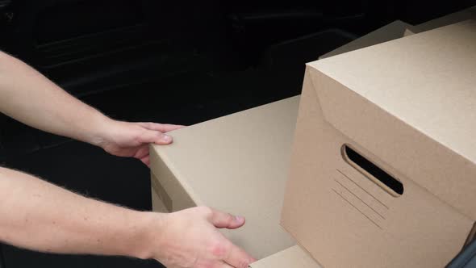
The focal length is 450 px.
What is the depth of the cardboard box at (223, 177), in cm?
67.2
